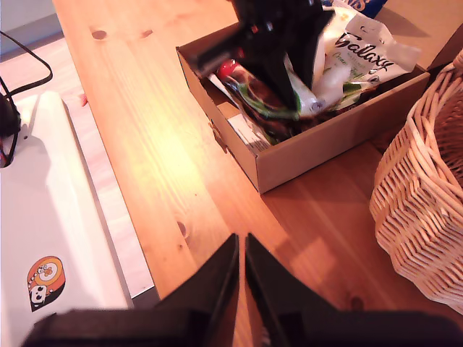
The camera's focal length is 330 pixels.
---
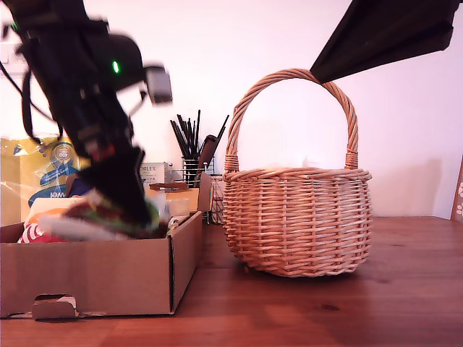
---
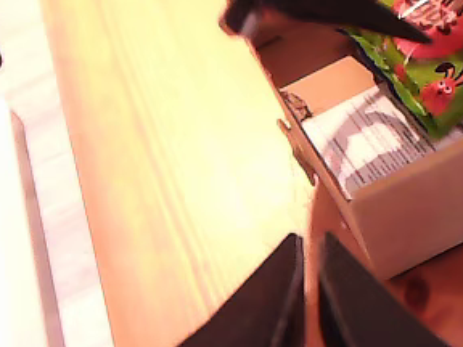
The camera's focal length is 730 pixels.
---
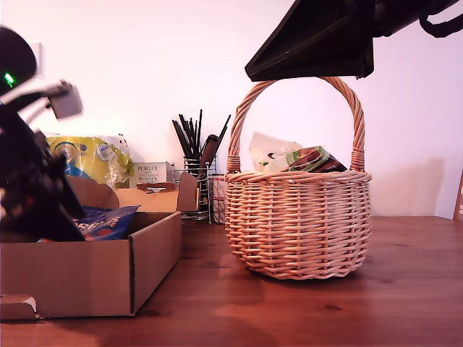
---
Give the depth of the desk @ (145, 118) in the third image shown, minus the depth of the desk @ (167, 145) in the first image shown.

0.065 m

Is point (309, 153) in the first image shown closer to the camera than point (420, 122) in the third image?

yes

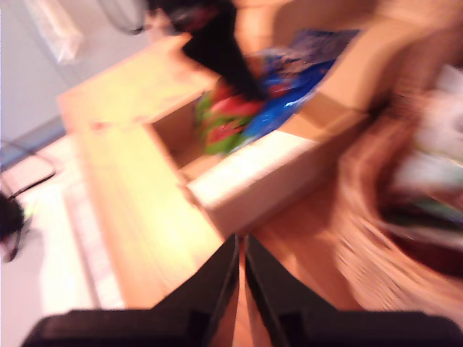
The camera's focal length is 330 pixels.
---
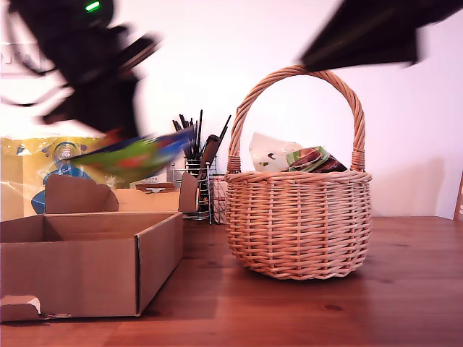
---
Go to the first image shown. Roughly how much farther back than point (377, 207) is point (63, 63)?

1.574 m

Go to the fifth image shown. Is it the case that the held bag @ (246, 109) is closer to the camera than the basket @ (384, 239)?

no

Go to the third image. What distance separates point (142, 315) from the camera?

0.382 m

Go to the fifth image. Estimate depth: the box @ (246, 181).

0.340 m

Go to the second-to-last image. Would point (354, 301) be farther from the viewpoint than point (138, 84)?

no

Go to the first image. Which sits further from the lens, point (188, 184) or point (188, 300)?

point (188, 184)

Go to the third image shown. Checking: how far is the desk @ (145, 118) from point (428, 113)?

0.189 m

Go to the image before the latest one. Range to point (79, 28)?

1.910 m

